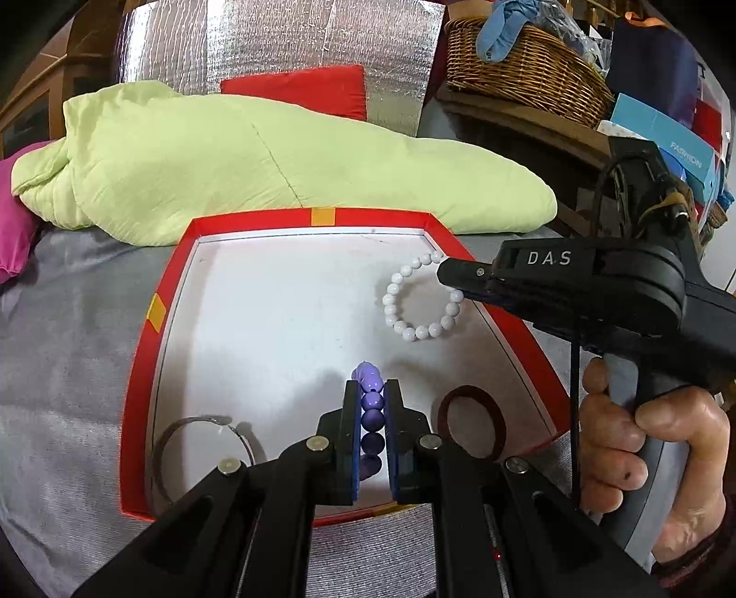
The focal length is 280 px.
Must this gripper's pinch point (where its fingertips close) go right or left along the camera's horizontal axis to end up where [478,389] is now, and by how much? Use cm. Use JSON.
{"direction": "right", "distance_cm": 7.1}

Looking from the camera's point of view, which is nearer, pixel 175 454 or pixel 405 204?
pixel 175 454

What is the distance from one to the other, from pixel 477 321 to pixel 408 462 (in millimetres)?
180

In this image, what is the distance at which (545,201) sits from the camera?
0.353 meters

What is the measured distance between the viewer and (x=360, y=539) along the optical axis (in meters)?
0.108

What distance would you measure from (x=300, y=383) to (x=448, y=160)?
0.326 meters

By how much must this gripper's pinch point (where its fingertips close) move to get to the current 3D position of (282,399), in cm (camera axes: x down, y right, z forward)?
(1.4, -5.0, 2.5)

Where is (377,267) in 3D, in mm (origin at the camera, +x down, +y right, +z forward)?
(-45, 9, 258)

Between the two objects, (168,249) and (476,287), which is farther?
(168,249)

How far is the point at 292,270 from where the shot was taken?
0.237 m

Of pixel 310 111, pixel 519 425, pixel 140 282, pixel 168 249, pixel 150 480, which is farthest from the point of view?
pixel 310 111

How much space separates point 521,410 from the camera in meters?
0.169

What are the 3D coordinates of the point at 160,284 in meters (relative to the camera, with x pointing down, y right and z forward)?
(-0.023, -0.156, 0.170)

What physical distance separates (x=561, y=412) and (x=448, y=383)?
0.085 m

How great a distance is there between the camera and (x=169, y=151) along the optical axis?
0.199m

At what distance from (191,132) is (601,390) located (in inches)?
15.23

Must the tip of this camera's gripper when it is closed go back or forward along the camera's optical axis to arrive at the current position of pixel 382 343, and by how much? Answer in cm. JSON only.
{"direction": "forward", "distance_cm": 6.3}

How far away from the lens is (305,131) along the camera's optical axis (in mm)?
257

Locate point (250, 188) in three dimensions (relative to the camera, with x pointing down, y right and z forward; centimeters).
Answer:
(-13.4, -12.2, 25.6)

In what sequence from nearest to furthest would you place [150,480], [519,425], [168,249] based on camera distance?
[150,480] → [519,425] → [168,249]

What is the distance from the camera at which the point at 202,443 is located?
12.7 cm

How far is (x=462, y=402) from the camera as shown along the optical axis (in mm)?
167

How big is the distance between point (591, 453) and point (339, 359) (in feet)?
0.522

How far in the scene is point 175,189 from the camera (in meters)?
0.223

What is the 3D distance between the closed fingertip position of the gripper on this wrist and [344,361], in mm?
52

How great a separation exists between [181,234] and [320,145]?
18.2 centimetres

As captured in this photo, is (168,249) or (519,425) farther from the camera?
(168,249)
